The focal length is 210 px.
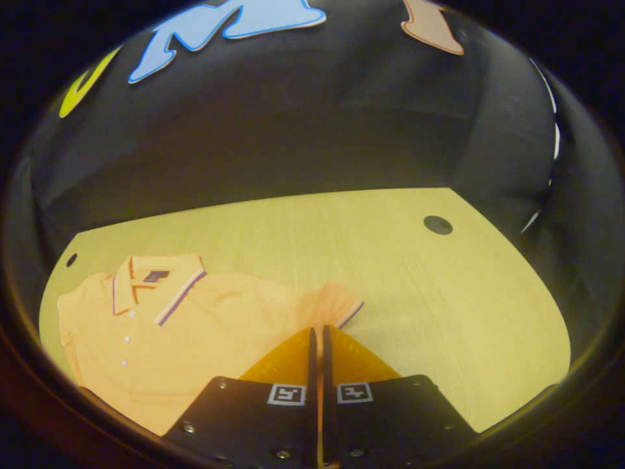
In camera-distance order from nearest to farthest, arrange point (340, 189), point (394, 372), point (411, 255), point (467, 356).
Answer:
point (394, 372) < point (467, 356) < point (411, 255) < point (340, 189)

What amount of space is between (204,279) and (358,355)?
0.708 feet

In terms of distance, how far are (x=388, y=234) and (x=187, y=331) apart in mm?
301

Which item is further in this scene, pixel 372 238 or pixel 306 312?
pixel 372 238

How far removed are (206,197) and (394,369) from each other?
0.427 m

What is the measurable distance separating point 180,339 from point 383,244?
0.944 ft

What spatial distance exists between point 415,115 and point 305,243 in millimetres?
322

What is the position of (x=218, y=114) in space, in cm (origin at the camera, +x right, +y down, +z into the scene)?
(-15.0, -21.7, 25.2)

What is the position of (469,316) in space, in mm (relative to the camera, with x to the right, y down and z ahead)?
(181, 106, 171)

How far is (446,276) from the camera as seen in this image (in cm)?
22.1

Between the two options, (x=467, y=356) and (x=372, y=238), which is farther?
(x=372, y=238)

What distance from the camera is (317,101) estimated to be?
0.260 meters

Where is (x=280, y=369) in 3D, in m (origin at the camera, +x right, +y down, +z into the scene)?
(-0.017, 0.076, 0.082)

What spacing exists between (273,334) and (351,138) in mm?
343

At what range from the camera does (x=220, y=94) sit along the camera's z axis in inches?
8.87

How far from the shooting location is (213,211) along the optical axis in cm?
36.7

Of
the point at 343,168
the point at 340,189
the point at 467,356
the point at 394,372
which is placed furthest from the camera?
the point at 340,189

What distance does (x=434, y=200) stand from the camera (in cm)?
37.1

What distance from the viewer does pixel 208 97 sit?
0.737ft

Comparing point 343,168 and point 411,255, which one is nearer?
point 411,255

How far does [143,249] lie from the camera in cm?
28.3

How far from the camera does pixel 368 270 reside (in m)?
0.241

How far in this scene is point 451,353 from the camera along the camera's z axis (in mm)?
141
